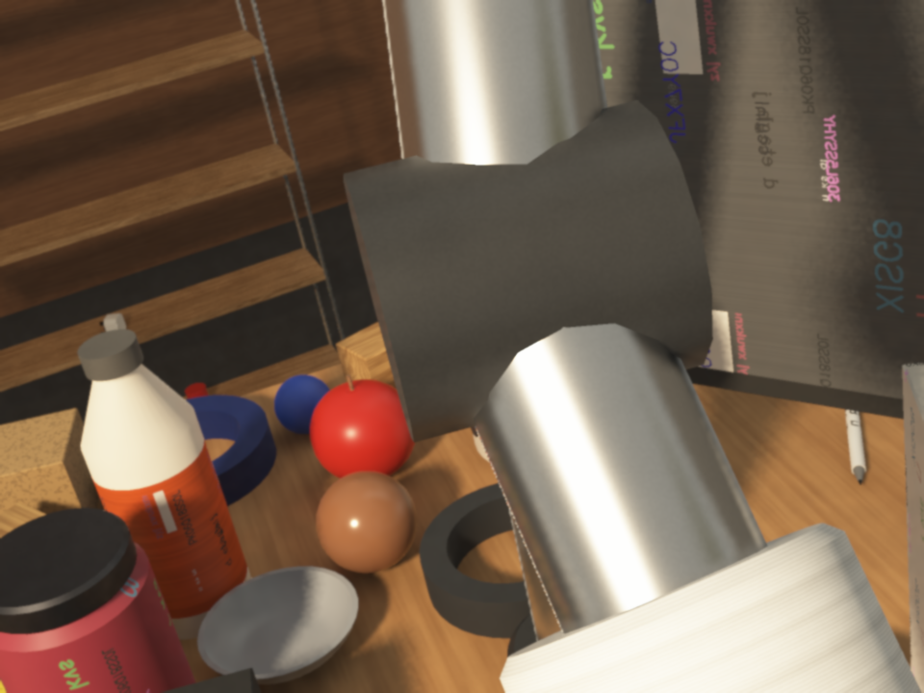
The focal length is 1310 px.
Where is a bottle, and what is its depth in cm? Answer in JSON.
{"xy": [159, 479], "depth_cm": 67.0}
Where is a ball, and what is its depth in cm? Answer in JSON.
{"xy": [298, 401], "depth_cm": 85.8}
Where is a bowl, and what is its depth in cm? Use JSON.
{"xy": [279, 624], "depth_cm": 70.9}
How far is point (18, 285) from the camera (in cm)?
346.4
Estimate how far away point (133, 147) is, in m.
3.434
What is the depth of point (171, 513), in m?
0.680
